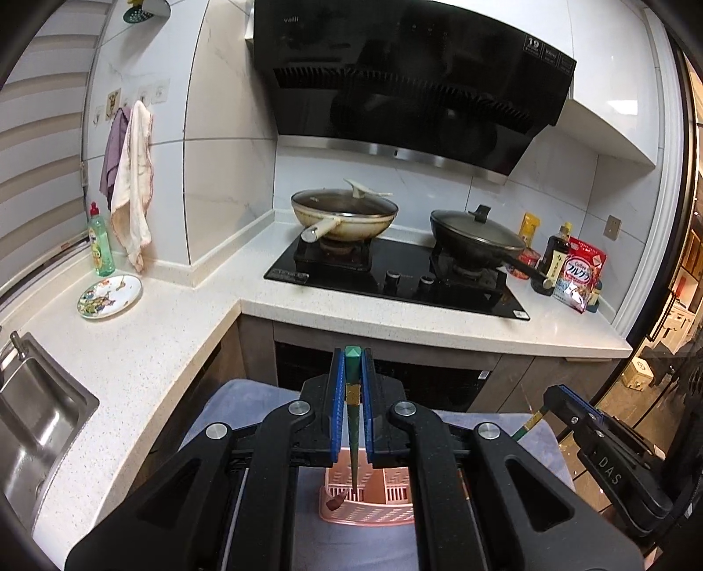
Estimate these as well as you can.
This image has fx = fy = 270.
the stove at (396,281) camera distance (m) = 0.700
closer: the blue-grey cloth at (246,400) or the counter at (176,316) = blue-grey cloth
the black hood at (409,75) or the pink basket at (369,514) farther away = black hood
